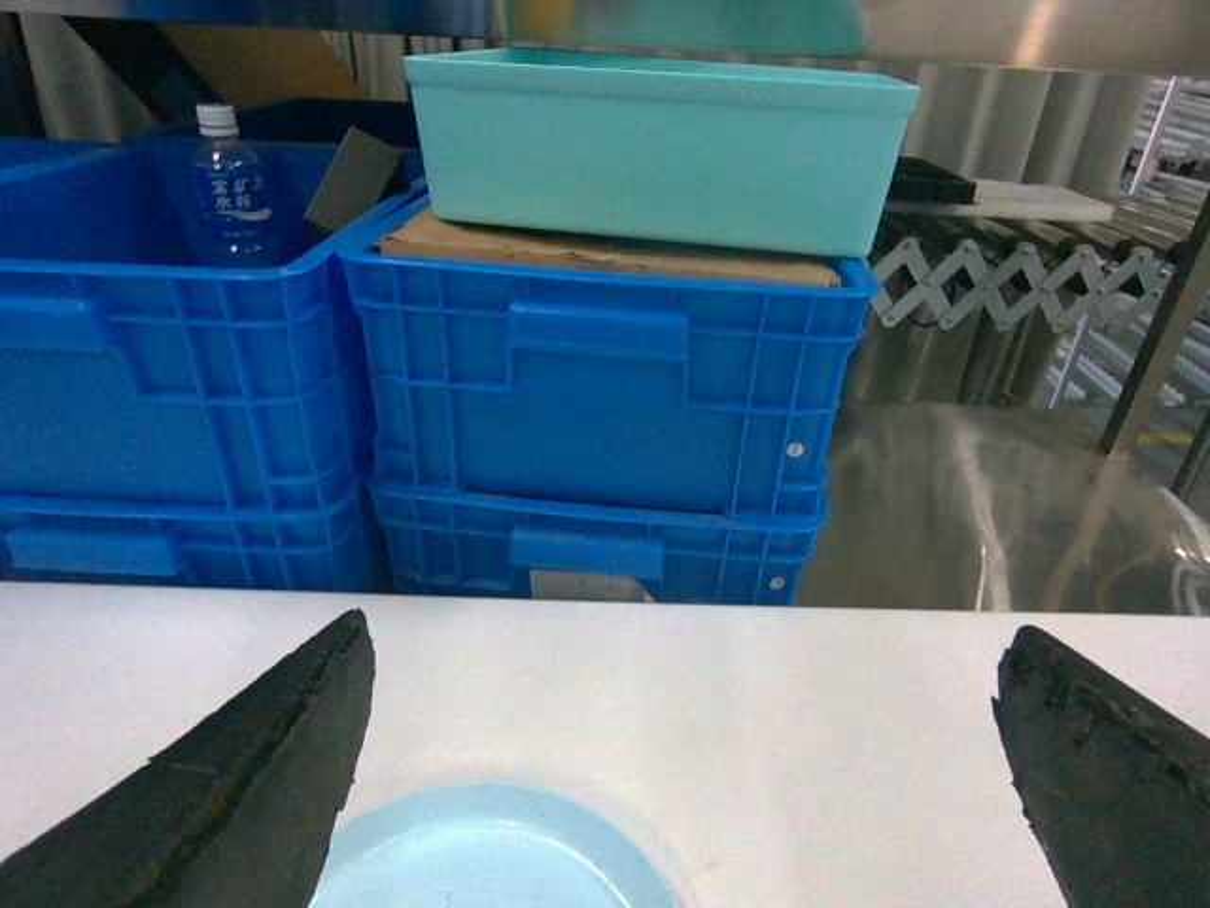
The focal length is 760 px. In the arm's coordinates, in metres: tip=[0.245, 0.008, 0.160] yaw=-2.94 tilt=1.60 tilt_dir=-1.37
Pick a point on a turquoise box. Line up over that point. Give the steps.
Turquoise box: at (655, 142)
Going straight down, the gripper lands: below the picture
Error right in the picture: about 0.008 m
Error up in the picture: about 0.425 m
Picture right, in the arm's axes = (cos(yaw), sin(yaw)) = (cos(-2.94), sin(-2.94)) = (-0.980, -0.200)
Picture up, in the arm's axes = (-sin(yaw), cos(yaw)) = (0.200, -0.980)
Move = error right * picture right + error up * picture up = 0.008 * (-0.980, -0.200) + 0.425 * (0.200, -0.980) = (0.077, -0.418) m
Target = tip + move = (0.245, 0.008) + (0.077, -0.418) = (0.322, -0.410) m
Length of the move = sqrt(0.077^2 + (-0.418)^2) = 0.425 m
Lined up before moving (within 0.02 m)? 0.425 >= 0.02, so no
